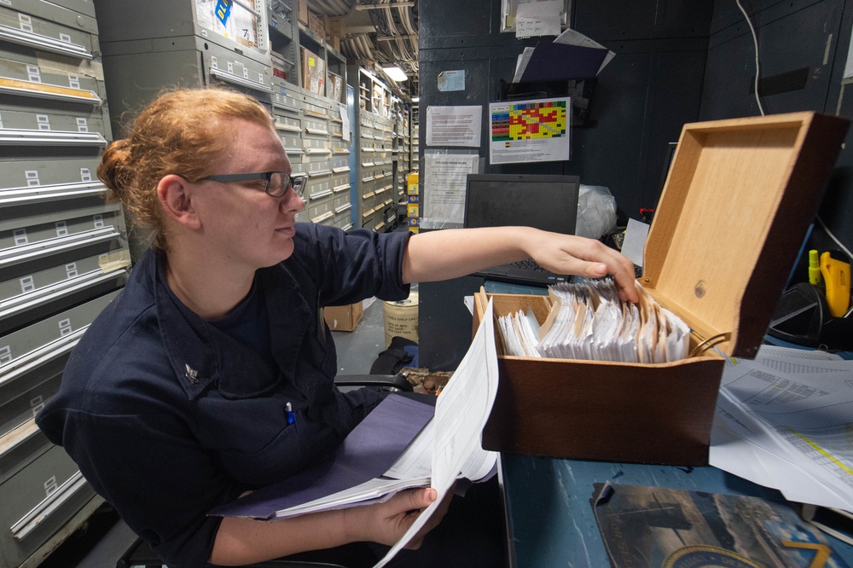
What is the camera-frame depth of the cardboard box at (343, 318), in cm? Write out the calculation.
Opposite edges: (323, 315), (363, 315)
Actual size across the line of sight ≈ 29.9 cm
Apparent size = 363 - 323 = 40 px
Focal length ≈ 420 px
Depth = focal length × actual size / apparent size = 420 × 29.9 / 40 = 313.9 cm
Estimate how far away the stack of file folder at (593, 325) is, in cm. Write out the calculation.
Opposite edges: (497, 318), (689, 328)
Actual size across the line of sight ≈ 28.3 cm
Apparent size = √((689 - 497)² + (328 - 318)²) = 192 px
Depth = focal length × actual size / apparent size = 420 × 28.3 / 192 = 61.9 cm
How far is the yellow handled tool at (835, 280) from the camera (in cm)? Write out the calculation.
Opposite edges: (834, 251), (836, 317)
Actual size across the line of sight ≈ 15.5 cm
Apparent size = √((836 - 834)² + (317 - 251)²) = 66 px
Depth = focal length × actual size / apparent size = 420 × 15.5 / 66 = 98.6 cm
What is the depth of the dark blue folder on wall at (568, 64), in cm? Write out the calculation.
Opposite edges: (527, 62), (605, 58)
Actual size across the line of sight ≈ 33.9 cm
Apparent size = √((605 - 527)² + (62 - 58)²) = 78 px
Depth = focal length × actual size / apparent size = 420 × 33.9 / 78 = 182.5 cm
